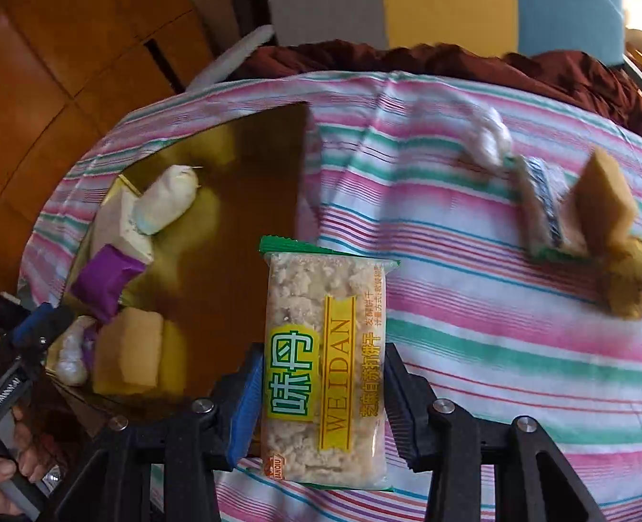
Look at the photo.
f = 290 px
how much further back is the striped cloth at pixel (494,367) compared to the Weidan biscuit packet at pixel (325,362)
In cm, please.
Answer:
~6.3cm
How far into the scene is the point at (416,79), counting from the camera, in cm?
Answer:
~34.4cm
Is the point at (285,230) in front of the point at (376,395), as seen from the camera? Reply YES or NO.
Answer:
NO
Checking: how far is the point at (485,432) from my camera right now, in cm?
Answer:
~6.5cm
